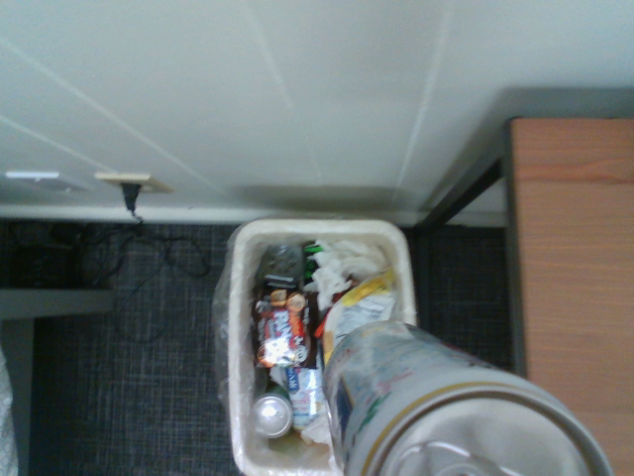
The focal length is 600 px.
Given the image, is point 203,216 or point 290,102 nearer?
point 290,102

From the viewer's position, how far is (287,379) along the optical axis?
71.7 cm

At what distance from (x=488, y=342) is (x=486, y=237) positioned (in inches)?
5.74

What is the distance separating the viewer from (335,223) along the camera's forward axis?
25.23 inches

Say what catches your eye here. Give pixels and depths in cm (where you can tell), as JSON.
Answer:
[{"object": "trash bin", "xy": [240, 297], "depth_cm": 65.9}, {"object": "can", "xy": [436, 407]}]

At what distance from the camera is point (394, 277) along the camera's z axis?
0.660 metres

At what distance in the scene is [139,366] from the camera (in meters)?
0.826

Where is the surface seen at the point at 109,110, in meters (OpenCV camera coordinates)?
(-0.151, -0.088, 0.437)

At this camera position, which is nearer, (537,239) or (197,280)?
(537,239)

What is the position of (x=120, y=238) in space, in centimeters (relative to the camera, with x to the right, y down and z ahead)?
(-27.7, 0.9, 84.6)

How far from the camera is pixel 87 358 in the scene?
832 mm

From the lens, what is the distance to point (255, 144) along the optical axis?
0.502 m

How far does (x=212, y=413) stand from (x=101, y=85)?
538mm

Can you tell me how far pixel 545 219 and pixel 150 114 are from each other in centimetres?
28.3

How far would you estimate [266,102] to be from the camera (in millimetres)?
414

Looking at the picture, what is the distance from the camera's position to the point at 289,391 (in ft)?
2.342

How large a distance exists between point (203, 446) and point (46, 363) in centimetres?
24.7
